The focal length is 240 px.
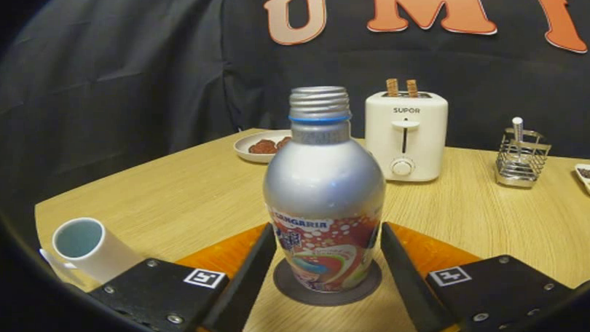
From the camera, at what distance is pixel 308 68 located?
2.459 ft

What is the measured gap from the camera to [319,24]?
647mm

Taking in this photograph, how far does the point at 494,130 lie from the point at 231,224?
2.308 ft

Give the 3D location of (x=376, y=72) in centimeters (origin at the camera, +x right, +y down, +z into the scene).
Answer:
(23.8, -31.9, 62.9)

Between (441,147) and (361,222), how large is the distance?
298 mm

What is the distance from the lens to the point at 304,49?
0.721m

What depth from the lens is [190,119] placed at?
0.814 meters

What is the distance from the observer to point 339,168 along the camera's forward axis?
0.106m

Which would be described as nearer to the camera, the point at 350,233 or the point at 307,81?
the point at 350,233

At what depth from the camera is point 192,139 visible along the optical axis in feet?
2.739

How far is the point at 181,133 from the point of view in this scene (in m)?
0.815

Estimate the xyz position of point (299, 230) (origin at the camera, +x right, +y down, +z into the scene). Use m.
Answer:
(0.002, 0.037, 0.116)

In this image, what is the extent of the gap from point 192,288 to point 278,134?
586 mm

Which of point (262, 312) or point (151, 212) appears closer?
point (262, 312)

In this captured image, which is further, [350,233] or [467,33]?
[467,33]

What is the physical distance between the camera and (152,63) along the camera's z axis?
659 mm

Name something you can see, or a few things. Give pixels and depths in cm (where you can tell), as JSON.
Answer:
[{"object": "wire holder", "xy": [521, 157]}, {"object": "white toaster", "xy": [406, 135], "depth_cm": 33.0}, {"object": "plate", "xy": [242, 150], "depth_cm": 53.5}, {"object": "dark round coaster", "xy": [328, 298]}]

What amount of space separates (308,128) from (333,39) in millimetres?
707
